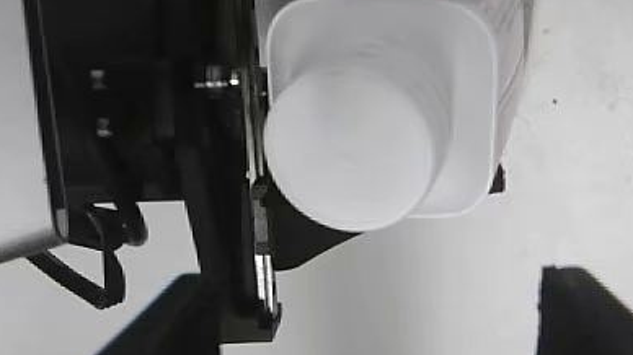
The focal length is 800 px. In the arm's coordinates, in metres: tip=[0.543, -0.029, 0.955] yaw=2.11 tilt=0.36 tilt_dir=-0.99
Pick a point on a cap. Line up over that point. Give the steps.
Cap: at (348, 147)
Going straight down, the gripper lands at: (490, 140)
Offset right in the picture: about -0.025 m
Offset up in the picture: about 0.005 m
Picture right, in the arm's axes = (cos(yaw), sin(yaw)) = (cos(2.11), sin(2.11)) = (-0.513, 0.858)
Picture up, in the arm's axes = (-sin(yaw), cos(yaw)) = (-0.858, -0.513)
Move = offset right * picture right + offset up * picture up = -0.025 * (-0.513, 0.858) + 0.005 * (-0.858, -0.513) = (0.009, -0.024) m
Goal = tip + move = (0.543, -0.029) + (0.009, -0.024) = (0.552, -0.053) m
Distance to move = sqrt(0.009^2 + (-0.024)^2) = 0.026 m
Lined up before the move (within 0.02 m)? 0.026 >= 0.02, so no
